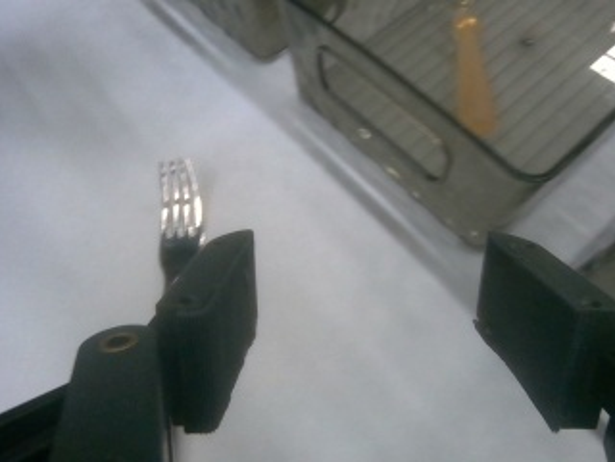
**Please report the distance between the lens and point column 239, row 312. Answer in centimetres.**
8.5 centimetres.

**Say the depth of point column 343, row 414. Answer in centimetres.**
18.8 centimetres.

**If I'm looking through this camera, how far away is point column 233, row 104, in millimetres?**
266 millimetres.

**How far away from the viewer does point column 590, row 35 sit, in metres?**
0.251 metres.

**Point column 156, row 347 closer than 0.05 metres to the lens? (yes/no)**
No.

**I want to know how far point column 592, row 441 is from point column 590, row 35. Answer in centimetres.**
23.4 centimetres.

